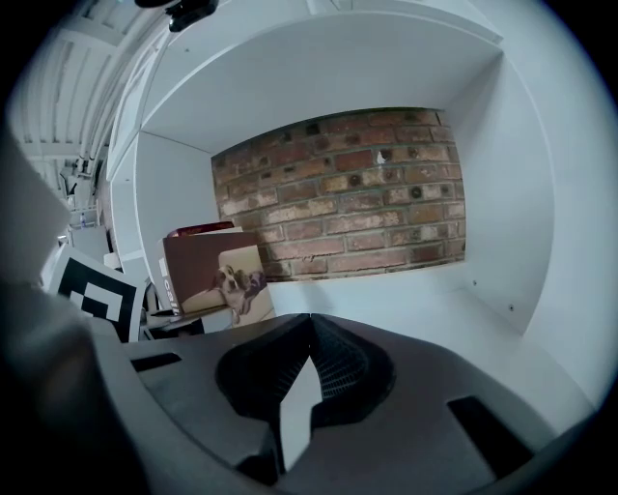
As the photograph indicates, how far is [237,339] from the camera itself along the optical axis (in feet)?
0.204

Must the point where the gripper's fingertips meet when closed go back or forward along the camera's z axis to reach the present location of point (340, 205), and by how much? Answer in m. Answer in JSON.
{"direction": "forward", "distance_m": 0.294}

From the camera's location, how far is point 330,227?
42.0 centimetres

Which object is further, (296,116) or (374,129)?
(374,129)

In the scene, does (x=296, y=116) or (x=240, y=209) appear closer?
(x=296, y=116)

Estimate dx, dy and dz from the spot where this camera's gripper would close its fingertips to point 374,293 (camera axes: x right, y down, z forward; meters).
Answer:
(0.181, 0.079, 0.261)

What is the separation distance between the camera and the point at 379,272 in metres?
0.417

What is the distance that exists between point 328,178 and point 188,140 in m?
0.391

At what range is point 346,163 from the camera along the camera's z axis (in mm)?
373

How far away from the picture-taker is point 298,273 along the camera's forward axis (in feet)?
1.539

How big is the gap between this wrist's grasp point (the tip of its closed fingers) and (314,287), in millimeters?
316

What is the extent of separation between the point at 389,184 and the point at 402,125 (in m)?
0.191

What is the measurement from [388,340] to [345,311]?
360 millimetres

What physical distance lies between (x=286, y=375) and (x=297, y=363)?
0.015 meters

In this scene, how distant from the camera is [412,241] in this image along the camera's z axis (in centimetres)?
37.9

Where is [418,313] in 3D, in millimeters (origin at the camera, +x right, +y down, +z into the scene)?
(310, 197, 339)

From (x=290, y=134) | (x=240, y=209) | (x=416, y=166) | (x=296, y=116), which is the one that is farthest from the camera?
(x=240, y=209)

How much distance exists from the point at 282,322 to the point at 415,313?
432 millimetres

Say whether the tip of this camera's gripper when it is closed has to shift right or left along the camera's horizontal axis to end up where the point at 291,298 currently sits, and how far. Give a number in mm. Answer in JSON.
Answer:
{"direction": "left", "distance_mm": 50}

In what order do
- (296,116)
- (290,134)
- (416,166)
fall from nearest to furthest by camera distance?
(296,116) < (416,166) < (290,134)

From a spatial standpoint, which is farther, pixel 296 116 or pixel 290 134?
pixel 290 134

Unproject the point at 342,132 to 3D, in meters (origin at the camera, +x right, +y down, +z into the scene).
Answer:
(0.092, -0.320, 0.354)

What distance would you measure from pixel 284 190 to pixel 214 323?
38.6cm

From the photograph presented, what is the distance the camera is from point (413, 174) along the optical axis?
0.340 metres

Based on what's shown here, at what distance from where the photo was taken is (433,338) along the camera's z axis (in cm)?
33.8

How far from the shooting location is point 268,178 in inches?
16.72

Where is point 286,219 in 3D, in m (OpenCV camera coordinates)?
(-0.073, -0.076, 0.441)
